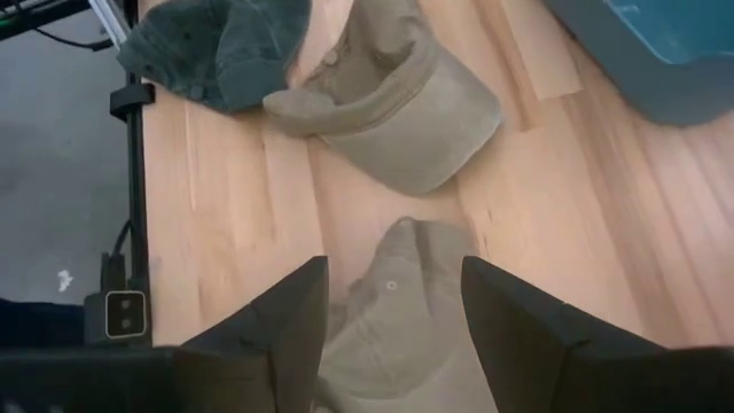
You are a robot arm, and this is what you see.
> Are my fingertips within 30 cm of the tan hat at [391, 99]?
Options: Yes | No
Yes
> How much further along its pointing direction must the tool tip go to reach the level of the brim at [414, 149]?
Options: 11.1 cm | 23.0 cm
23.0 cm
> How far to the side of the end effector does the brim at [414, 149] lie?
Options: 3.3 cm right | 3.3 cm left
3.3 cm right
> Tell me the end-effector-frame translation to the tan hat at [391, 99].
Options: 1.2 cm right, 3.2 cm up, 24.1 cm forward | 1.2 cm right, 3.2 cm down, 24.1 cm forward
1.2 cm right, 3.2 cm up, 24.1 cm forward
